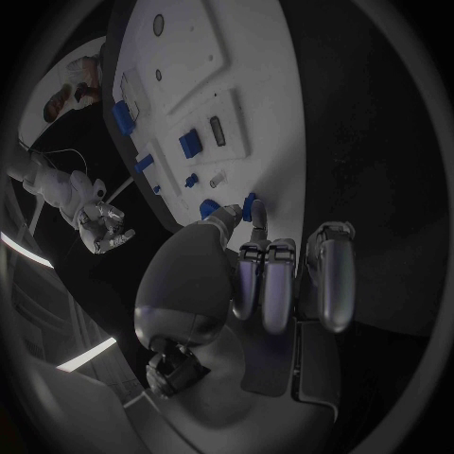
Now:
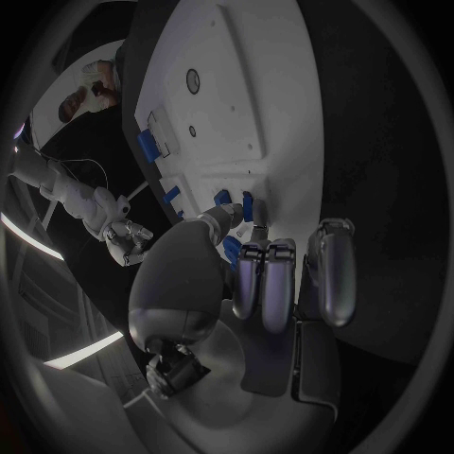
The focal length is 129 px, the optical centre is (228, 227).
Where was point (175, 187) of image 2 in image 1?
[148, 156]
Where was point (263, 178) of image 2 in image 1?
[229, 90]
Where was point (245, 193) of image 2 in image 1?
[212, 119]
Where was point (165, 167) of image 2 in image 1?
[139, 138]
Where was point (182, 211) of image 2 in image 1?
[158, 186]
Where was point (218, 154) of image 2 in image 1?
[181, 87]
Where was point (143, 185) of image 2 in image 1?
[128, 181]
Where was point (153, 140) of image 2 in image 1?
[127, 109]
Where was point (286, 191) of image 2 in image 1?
[258, 101]
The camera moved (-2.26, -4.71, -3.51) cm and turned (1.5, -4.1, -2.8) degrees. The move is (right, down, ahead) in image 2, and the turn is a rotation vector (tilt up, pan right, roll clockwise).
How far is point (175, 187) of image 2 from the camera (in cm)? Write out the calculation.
In image 1: (148, 156)
Lens distortion: too large to triangulate
Depth by eye ≈ 25.8 cm
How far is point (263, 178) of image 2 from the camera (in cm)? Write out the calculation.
In image 1: (229, 90)
Lens distortion: too large to triangulate
Depth by eye ≈ 11.6 cm
